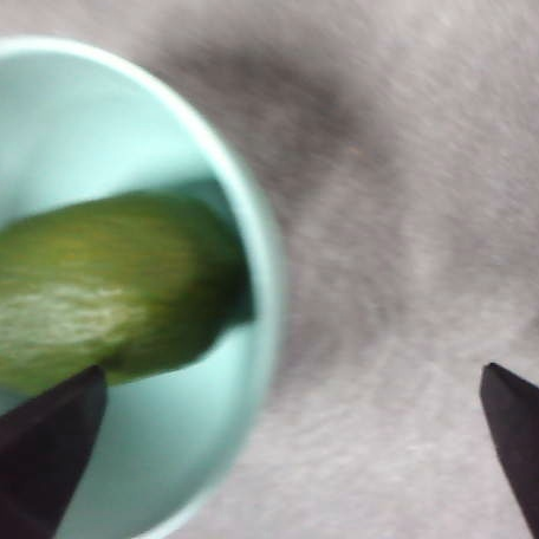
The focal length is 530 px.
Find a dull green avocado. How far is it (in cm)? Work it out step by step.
Location: (123, 284)
Edges: (90, 202), (120, 381)
Size in the image = √((120 - 90)² + (381 - 202)²) = 181 px
Real size ≈ 4.3 cm
Depth = focal length × real size / size in the image = 530 × 4.3 / 181 = 12.6 cm
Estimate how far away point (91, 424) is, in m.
0.116
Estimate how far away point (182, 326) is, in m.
0.126
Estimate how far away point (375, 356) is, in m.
0.155
